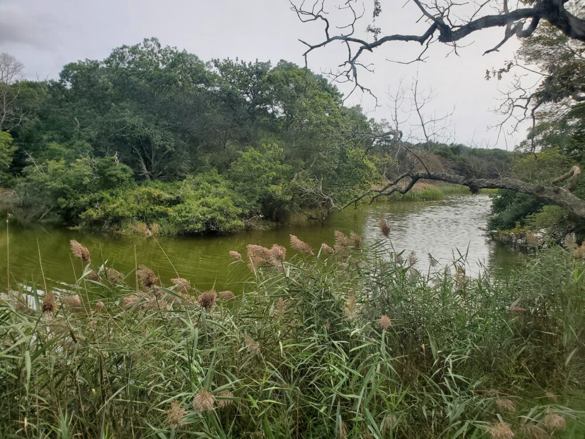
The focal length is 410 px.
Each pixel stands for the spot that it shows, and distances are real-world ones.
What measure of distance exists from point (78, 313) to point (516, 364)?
2.67m

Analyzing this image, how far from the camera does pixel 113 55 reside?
68.5ft

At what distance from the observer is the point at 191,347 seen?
217 centimetres

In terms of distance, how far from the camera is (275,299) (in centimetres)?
255

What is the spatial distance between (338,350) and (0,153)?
23.0 metres

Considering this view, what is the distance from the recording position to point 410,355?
2.43 m

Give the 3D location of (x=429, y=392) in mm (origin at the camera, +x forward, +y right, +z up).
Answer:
(2270, 762, -964)

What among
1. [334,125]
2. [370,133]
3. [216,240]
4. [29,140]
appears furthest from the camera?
[29,140]

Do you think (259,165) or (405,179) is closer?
(405,179)

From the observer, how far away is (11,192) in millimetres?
17188

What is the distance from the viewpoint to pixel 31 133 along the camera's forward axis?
2294 centimetres

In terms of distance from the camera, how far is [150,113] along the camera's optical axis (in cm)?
1966

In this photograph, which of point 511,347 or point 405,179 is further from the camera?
point 405,179

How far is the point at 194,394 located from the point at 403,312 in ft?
4.57

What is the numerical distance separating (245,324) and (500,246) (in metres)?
13.7

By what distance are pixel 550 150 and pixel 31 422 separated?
11520 mm

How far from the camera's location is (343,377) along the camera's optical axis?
2.13m

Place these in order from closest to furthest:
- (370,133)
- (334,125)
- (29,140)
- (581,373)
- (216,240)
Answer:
(581,373), (370,133), (216,240), (334,125), (29,140)

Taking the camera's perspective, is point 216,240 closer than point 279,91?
Yes

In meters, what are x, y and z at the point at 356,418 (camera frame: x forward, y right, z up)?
(1.78, 0.28, -0.87)

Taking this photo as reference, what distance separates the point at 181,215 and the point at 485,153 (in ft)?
39.2

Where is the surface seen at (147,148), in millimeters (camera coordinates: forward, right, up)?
(19594, -6969, 3393)

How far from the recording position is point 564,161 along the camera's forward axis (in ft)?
30.6
